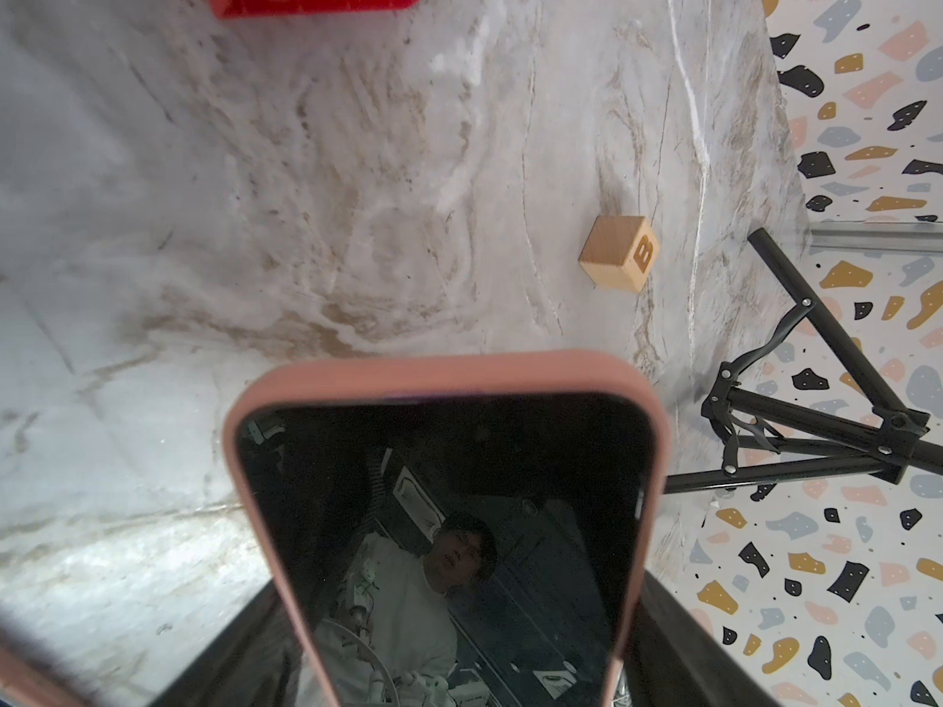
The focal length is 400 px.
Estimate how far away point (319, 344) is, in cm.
14.8
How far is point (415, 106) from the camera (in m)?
0.147
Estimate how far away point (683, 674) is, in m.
0.065
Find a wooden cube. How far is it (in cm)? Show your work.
Pixel: (617, 250)
Opposite edges: (587, 238), (653, 264)
Span in the image = √((653 - 587)² + (264 - 238)²) = 71 px
Physical span ≈ 4.0 cm
Distance from the camera = focal length × physical span / span in the image = 400 × 4.0 / 71 = 22.5 cm
